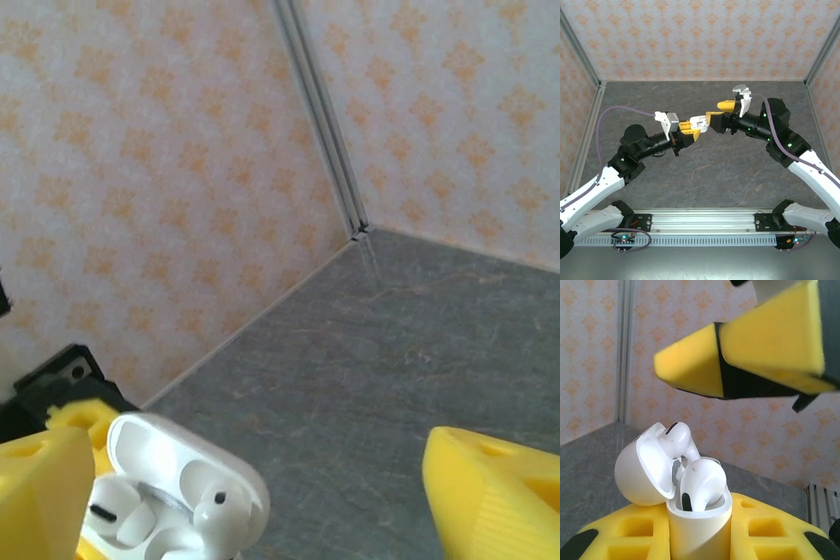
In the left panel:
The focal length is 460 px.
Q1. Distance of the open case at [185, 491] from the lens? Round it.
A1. Roughly 0.13 m.

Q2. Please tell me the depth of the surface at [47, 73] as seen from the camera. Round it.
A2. Roughly 0.59 m.

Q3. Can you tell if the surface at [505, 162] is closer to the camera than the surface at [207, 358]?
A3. Yes.

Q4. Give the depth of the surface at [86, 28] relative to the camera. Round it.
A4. Roughly 0.61 m.

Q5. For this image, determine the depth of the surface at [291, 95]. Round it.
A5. Roughly 0.82 m.

